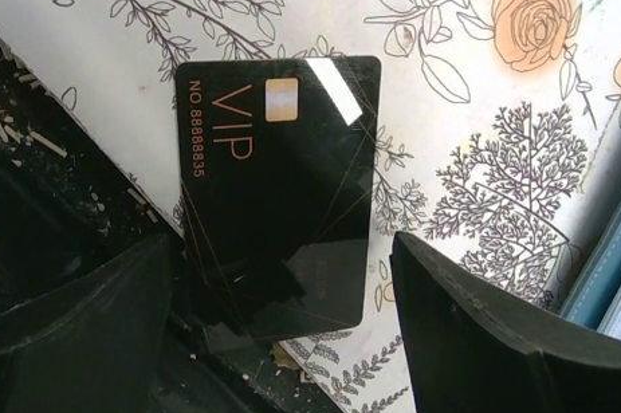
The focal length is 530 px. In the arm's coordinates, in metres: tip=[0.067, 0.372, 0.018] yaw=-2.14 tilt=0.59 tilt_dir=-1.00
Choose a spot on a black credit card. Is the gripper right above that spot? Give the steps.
Black credit card: at (275, 132)
Going straight down, the gripper lands at: (279, 244)
Gap right in the image ~ -0.001 m
Gap up in the image ~ 0.034 m
Image right, in the arm's axes = (cos(yaw), sin(yaw)) = (cos(-2.14), sin(-2.14)) = (-0.539, -0.842)
Image up, in the arm's axes = (-sin(yaw), cos(yaw)) = (0.842, -0.539)
Move = gap right * image right + gap up * image up = -0.001 * (-0.539, -0.842) + 0.034 * (0.842, -0.539) = (0.029, -0.017) m
New position = tip + move = (0.067, 0.372) + (0.029, -0.017) = (0.096, 0.355) m
Length of the move = sqrt(0.029**2 + (-0.017)**2) = 0.034 m
Lined up (within 0.02 m)? 0.034 >= 0.02, so no
